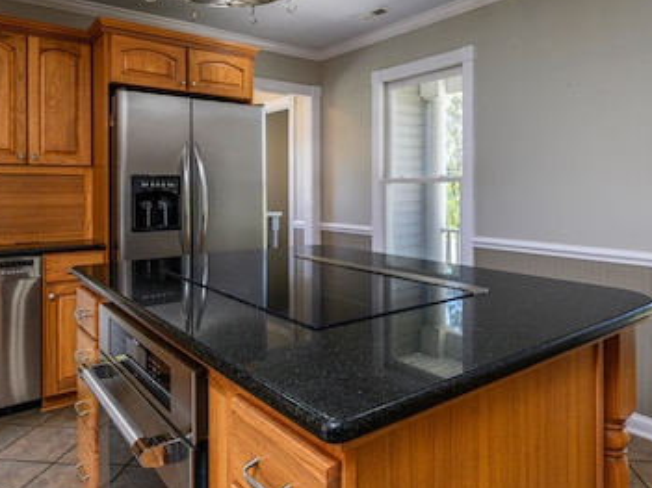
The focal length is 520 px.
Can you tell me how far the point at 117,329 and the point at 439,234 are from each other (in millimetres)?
2885

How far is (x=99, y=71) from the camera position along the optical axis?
3.01m

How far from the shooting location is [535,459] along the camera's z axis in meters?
1.08

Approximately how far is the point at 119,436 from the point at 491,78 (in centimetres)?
299

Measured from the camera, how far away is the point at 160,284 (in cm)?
151

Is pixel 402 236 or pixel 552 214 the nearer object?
pixel 552 214

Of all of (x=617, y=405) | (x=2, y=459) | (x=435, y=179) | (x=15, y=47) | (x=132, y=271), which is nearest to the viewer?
(x=617, y=405)

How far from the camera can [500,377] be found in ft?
2.85

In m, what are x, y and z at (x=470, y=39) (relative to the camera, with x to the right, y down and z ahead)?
(0.95, -1.36, 3.43)

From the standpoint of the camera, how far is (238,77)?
3.47 m

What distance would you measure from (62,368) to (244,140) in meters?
1.78

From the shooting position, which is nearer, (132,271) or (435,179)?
(132,271)

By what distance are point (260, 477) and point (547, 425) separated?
613 mm

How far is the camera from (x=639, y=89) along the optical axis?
8.79 ft

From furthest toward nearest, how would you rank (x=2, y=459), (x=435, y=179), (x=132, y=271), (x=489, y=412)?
(x=435, y=179)
(x=2, y=459)
(x=132, y=271)
(x=489, y=412)

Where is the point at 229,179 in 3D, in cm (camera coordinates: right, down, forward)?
(-65, -44, 337)

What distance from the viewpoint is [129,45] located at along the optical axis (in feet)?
9.70

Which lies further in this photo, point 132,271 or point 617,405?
point 132,271

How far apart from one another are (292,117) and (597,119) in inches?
107

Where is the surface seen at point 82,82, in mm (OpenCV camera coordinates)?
(-1517, -1006, 3088)

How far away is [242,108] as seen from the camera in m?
3.42

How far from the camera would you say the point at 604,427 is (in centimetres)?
130

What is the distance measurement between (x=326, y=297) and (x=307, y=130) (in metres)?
3.53
